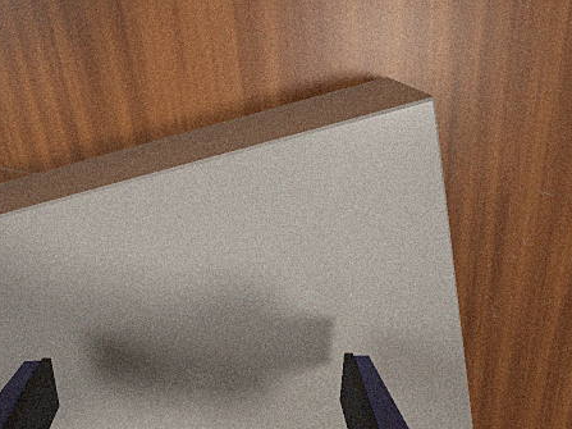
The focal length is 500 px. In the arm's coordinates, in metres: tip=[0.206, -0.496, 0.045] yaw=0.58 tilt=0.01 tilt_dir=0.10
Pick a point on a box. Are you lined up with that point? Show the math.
Box: pixel (186, 319)
Where the gripper would land: (202, 343)
Gap right in the image ≈ -0.004 m
Gap up in the image ≈ 0.009 m
Image right, in the arm's axes = (cos(yaw), sin(yaw)) = (cos(0.58), sin(0.58)) = (0.836, 0.548)
Image up, in the arm's axes = (-sin(yaw), cos(yaw)) = (-0.548, 0.836)
Move = gap right × image right + gap up × image up = -0.004 × (0.836, 0.548) + 0.009 × (-0.548, 0.836) = (-0.008, 0.005) m
Target = tip + move = (0.206, -0.496) + (-0.008, 0.005) = (0.198, -0.491) m
Distance to move = √((-0.008)² + 0.005²) = 0.009 m
Lined up (within 0.02 m)? 0.009 < 0.02, so yes
